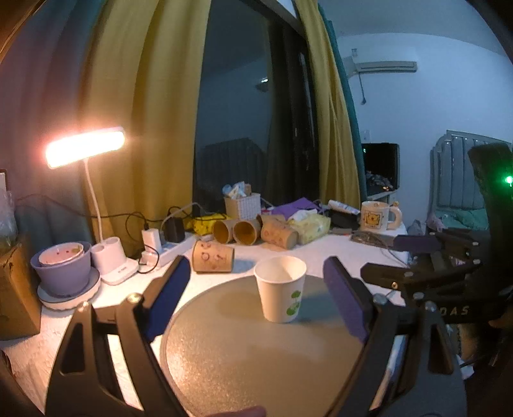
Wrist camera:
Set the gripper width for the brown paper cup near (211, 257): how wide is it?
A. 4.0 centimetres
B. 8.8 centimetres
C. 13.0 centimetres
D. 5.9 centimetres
B. 8.8 centimetres
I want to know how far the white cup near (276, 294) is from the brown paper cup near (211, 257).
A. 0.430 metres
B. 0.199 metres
B. 0.199 metres
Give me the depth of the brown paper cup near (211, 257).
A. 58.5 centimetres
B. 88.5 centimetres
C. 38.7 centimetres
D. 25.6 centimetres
C. 38.7 centimetres
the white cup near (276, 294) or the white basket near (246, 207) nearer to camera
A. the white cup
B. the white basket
A. the white cup
